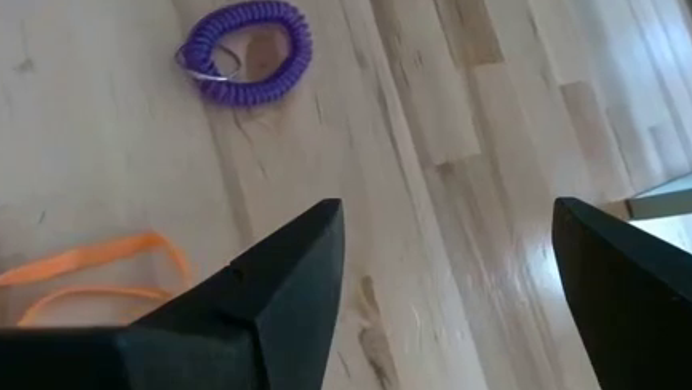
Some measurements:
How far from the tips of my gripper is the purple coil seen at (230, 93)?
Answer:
12.6 centimeters
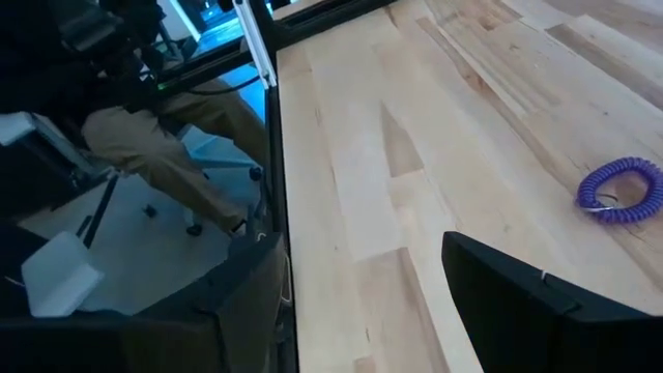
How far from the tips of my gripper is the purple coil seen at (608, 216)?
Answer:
19.5 centimeters
